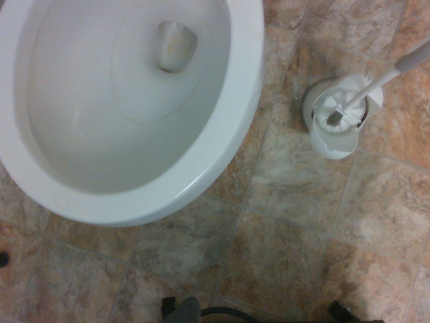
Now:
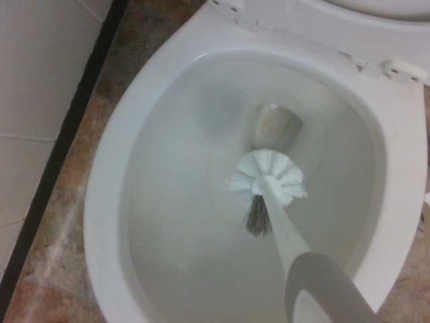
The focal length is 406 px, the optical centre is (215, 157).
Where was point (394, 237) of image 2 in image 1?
[233, 103]
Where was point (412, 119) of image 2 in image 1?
[242, 10]
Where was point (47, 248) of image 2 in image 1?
out of view
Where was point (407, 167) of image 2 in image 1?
[241, 47]
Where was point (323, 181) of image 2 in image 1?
[200, 91]
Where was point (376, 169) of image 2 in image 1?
[223, 57]
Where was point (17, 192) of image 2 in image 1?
out of view
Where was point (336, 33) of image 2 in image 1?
out of view
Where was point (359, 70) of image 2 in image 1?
out of view
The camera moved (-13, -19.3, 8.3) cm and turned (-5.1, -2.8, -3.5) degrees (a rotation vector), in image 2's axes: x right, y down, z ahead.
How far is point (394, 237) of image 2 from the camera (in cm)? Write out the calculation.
In image 1: (233, 103)
Lens distortion: small
Without the rotation = (233, 103) rotated by (5.1, 2.8, 3.5) degrees = (258, 67)
Parallax in y = 67 - 237 = -170 px
Pixels from centre = 67 - 157 = -90 px
Depth = (focal length × move down - pixels from centre × move ahead) / parallax = (406 × (-19.3) - (-90) × 8.3) / (-170) = (-7835.8 - (-747)) / (-170) = -7088.8 / (-170) = 41.7 cm
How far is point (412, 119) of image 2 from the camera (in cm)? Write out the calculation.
In image 1: (242, 10)
Lens distortion: small
Without the rotation = (242, 10) rotated by (5.1, 2.8, 3.5) degrees = (274, -31)
Parallax in y = -31 - 119 = -150 px
Pixels from centre = -31 - 157 = -188 px
Depth = (focal length × move down - pixels from centre × move ahead) / parallax = (406 × (-19.3) - (-188) × 8.3) / (-150) = (-7835.8 - (-1560.4)) / (-150) = -6275.4 / (-150) = 41.8 cm
